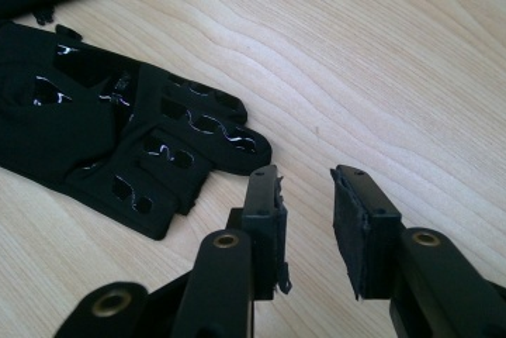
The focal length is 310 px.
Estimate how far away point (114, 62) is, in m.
0.201
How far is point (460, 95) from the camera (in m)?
0.193
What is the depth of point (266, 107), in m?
0.197
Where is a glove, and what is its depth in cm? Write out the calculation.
Position in the image: (115, 131)
Endpoints: (87, 202), (140, 62)
Size in pixels = √((140 − 87)² + (202 − 62)²) = 150 px
Physical size ≈ 9.6 cm
Depth = focal length × physical size / size in pixels = 310 × 9.6 / 150 = 19.8 cm
